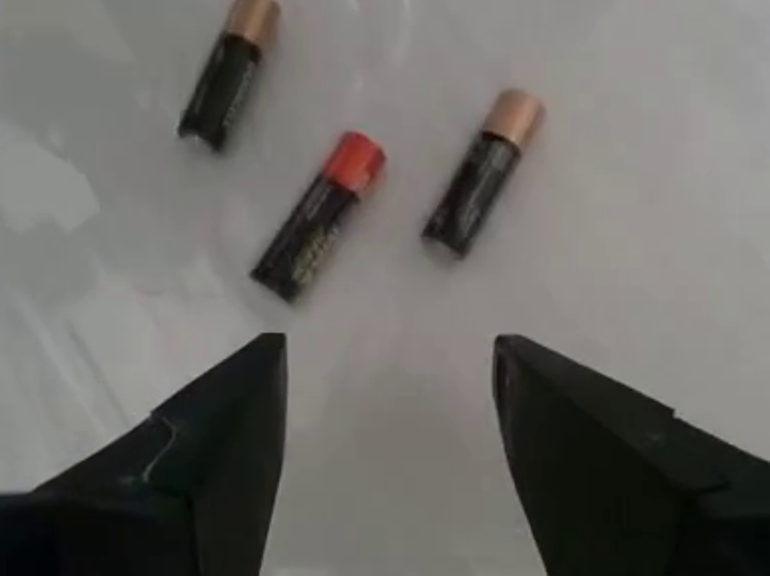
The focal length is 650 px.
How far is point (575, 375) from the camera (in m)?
0.086
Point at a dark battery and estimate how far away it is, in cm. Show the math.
Pixel: (286, 272)
Endpoints: (273, 289), (371, 141)
Size in pixels = √((371 - 273)² + (289 - 141)²) = 178 px
Actual size ≈ 4.8 cm
Depth = focal length · actual size / size in pixels = 650 · 4.8 / 178 = 17.5 cm
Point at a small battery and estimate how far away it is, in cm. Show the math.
Pixel: (250, 32)
Endpoints: (210, 59), (254, 79)
Size in pixels = √((254 - 210)² + (79 - 59)²) = 48 px
Actual size ≈ 1.4 cm
Depth = focal length · actual size / size in pixels = 650 · 1.4 / 48 = 19.0 cm
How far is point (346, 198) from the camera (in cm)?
17.3
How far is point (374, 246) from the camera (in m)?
0.179
